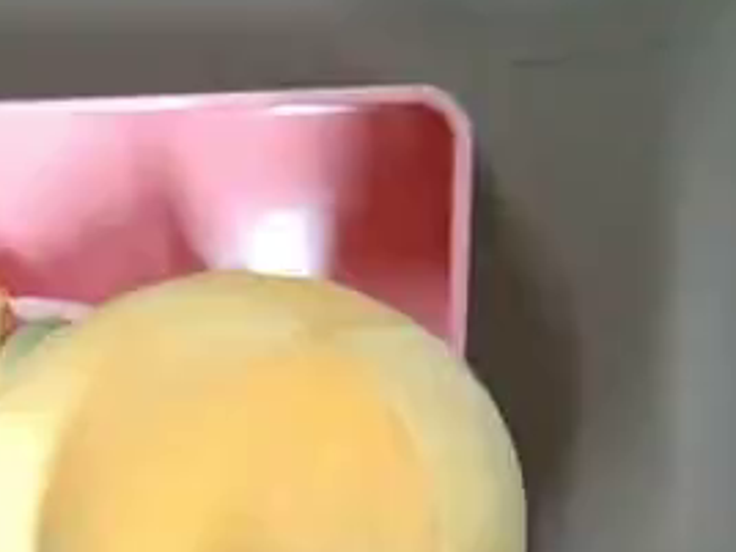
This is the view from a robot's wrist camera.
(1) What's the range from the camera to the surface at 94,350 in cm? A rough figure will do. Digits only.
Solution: 15
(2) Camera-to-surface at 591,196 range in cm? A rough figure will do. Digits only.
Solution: 38
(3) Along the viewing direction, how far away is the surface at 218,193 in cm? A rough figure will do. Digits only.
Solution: 40
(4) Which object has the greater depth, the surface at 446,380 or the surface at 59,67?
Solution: surface at 59,67
